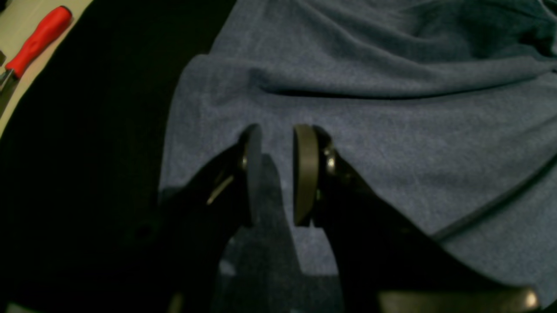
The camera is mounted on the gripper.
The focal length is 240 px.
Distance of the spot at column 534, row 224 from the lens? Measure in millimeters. 164 mm.
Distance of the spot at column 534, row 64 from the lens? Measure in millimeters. 218 mm.
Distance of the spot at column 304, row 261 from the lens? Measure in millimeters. 136 mm.
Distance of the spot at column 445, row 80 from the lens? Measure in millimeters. 202 mm.
